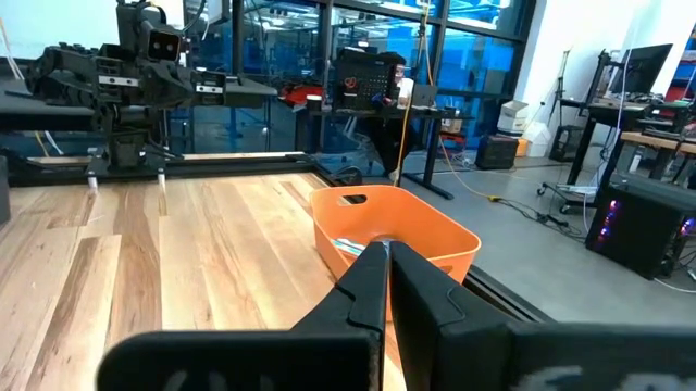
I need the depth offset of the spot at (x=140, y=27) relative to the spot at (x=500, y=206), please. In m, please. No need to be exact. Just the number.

-2.8

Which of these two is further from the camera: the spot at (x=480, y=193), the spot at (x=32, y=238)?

spot at (x=480, y=193)

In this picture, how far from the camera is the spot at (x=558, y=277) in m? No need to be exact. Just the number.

2.2

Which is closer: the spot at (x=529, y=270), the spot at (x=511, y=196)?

spot at (x=529, y=270)

